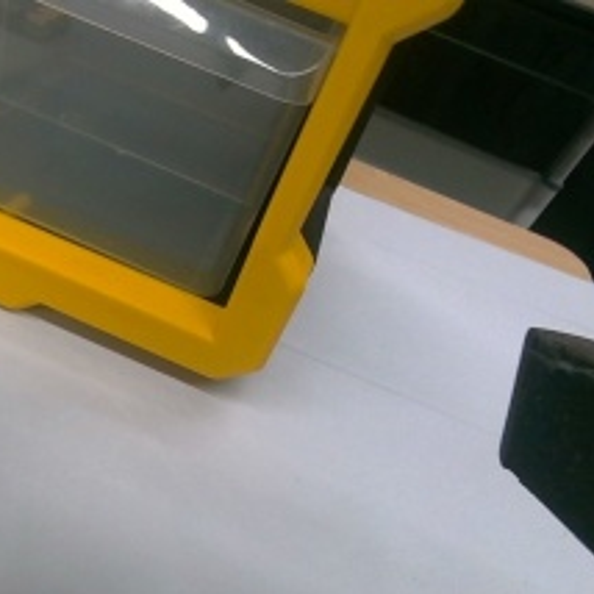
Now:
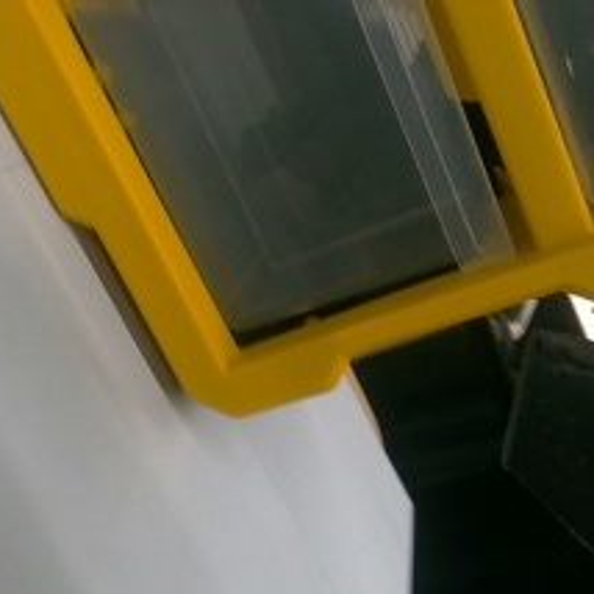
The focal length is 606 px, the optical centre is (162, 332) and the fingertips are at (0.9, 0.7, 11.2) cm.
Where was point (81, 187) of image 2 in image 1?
[6, 281]
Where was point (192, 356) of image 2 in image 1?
[183, 345]
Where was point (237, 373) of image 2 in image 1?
[225, 331]
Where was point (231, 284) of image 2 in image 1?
[196, 260]
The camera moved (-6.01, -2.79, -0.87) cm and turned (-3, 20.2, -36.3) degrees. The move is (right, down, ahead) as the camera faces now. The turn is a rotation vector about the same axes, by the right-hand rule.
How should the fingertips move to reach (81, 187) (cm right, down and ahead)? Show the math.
Match in image 1: (6, 281)
Lens distortion: small
Corrected for the turn = (6, 281) rotated by (3, -20.2, 36.3) degrees = (-156, 71)
Disparity in x = -156 - 81 = -237 px
Pixels from centre = -156 - 162 = -318 px
Depth = (focal length × move right - pixels from centre × move ahead) / disparity = (606 × (-6.01) - (-318) × (-0.87)) / (-237) = (-3642.06 - 276.66) / (-237) = -3918.72 / (-237) = 16.5 cm
Right of the camera = (x - centre x) × depth / focal length = (81 - 162) × 16.5 / 606 = -2.2 cm
Down from the camera = (y - centre y) × depth / focal length = (187 - 332) × 16.5 / 606 = -3.9 cm
Offset = (right, down, depth) - fingertips = (-2.2, -3.9, 16.5) - (0.9, 0.7, 11.2) = (-3.1, -4.6, 5.3) cm
Is that point where the fingertips would close? no
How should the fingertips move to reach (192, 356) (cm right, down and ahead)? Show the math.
Match in image 1: (183, 345)
Lens distortion: small
Corrected for the turn = (183, 345) rotated by (3, -20.2, 36.3) degrees = (-25, 257)
Disparity in x = -25 - 192 = -217 px
Pixels from centre = -25 - 162 = -187 px
Depth = (focal length × move right - pixels from centre × move ahead) / disparity = (606 × (-6.01) - (-187) × (-0.87)) / (-217) = (-3642.06 - 162.69) / (-217) = -3804.75 / (-217) = 17.5 cm
Right of the camera = (x - centre x) × depth / focal length = (192 - 162) × 17.5 / 606 = 0.9 cm
Down from the camera = (y - centre y) × depth / focal length = (356 - 332) × 17.5 / 606 = 0.7 cm
Offset = (right, down, depth) - fingertips = (0.9, 0.7, 17.5) - (0.9, 0.7, 11.2) = (0.0, 0.0, 6.3) cm
Is that point where the fingertips would close? no
